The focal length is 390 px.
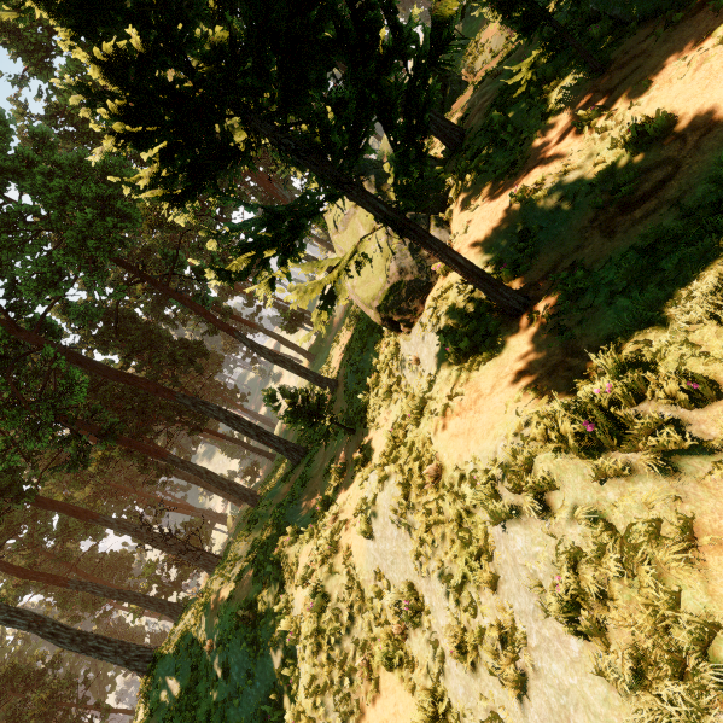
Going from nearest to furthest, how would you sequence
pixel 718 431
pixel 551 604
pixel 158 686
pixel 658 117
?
pixel 718 431, pixel 551 604, pixel 658 117, pixel 158 686

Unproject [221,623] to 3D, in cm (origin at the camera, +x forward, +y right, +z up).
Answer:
(1425, -509, -953)

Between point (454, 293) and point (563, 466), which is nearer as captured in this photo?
point (563, 466)

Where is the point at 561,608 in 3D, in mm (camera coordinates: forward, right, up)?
(3401, 1736, -2136)

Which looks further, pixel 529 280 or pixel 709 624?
pixel 529 280

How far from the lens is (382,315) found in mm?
10830

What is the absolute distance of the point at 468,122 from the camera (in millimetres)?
11921

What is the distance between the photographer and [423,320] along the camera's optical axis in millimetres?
10014

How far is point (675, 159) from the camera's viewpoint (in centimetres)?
539

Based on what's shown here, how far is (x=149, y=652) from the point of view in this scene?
675 inches

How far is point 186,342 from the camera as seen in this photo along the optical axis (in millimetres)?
37598

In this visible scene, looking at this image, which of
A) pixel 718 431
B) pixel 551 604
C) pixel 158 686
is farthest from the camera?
pixel 158 686

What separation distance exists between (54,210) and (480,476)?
19.4m

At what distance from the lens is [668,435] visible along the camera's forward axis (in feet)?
10.6

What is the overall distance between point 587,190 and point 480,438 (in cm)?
465

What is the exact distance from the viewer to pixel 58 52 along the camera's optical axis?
26561 millimetres

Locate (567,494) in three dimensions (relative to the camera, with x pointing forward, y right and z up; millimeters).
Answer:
(3662, 1938, -1240)

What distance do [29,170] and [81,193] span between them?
2.68 metres

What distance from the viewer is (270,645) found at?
473 inches

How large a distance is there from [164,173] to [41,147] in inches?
728

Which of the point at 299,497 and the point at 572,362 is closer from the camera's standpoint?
the point at 572,362

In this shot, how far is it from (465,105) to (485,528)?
45.2 feet

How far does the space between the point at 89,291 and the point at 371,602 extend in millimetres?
21982
